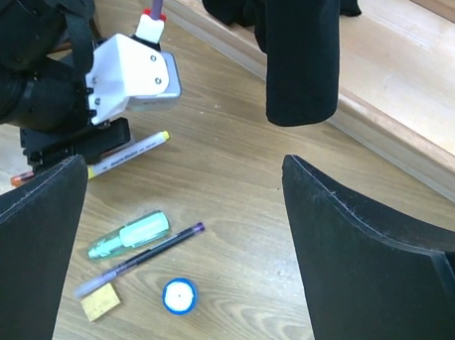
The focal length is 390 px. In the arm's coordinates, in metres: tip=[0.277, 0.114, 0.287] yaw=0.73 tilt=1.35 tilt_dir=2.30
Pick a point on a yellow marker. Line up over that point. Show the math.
Yellow marker: at (161, 137)
Where the gripper would land: (200, 258)
Gap right in the image: about -0.042 m
Gap up in the image: about 0.132 m
Image right, in the arm's axes = (cos(yaw), sin(yaw)) = (cos(0.73), sin(0.73)) = (0.745, 0.667)
Image up, in the arm's axes = (-sin(yaw), cos(yaw)) = (-0.667, 0.745)
Move = gap right * image right + gap up * image up = -0.042 * (0.745, 0.667) + 0.132 * (-0.667, 0.745) = (-0.119, 0.070) m
Target = tip + move = (0.277, 0.114) + (-0.119, 0.070) = (0.158, 0.184) m
Distance to move = sqrt((-0.119)^2 + 0.070^2) = 0.138 m
Lined up already (within 0.02 m)? 0.138 >= 0.02, so no
